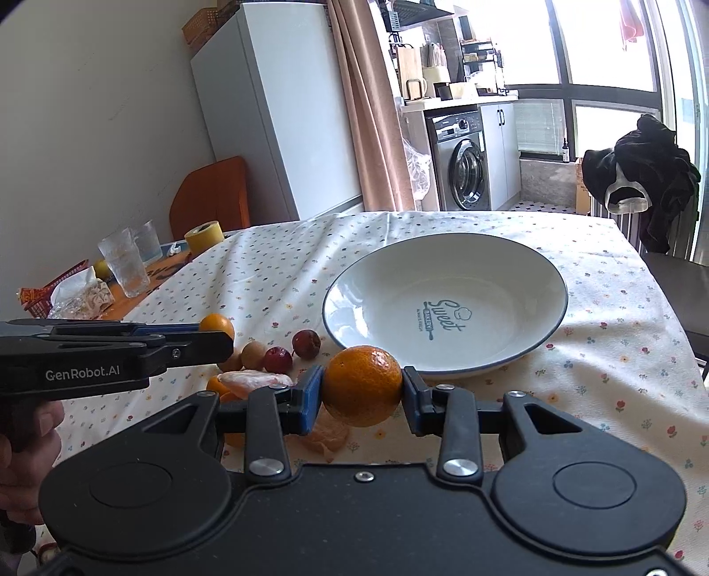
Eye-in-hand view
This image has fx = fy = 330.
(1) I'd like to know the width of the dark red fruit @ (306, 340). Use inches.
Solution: Approx. 1.0 inches.
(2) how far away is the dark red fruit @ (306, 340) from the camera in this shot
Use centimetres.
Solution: Approx. 27.6 centimetres.
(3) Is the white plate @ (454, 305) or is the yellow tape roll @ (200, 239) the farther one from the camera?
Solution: The yellow tape roll.
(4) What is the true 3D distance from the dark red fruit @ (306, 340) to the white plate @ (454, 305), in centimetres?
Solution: Approx. 13.7 centimetres.
